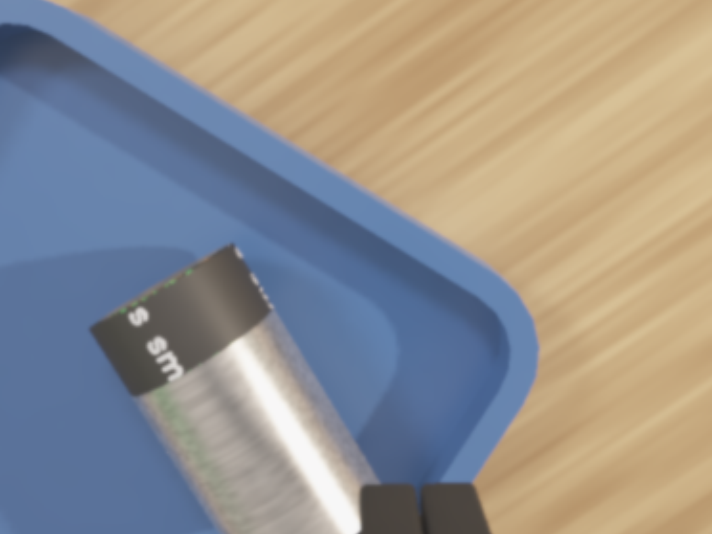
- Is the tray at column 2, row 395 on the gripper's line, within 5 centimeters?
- No.
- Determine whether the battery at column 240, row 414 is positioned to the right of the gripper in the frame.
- No.
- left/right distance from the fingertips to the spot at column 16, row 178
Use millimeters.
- Left: 85 millimeters.
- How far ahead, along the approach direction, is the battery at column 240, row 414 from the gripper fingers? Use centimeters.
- About 2.1 centimeters.
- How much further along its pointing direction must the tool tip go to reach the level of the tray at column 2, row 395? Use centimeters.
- About 5.4 centimeters.
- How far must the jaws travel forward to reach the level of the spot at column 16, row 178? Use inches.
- About 2.1 inches.
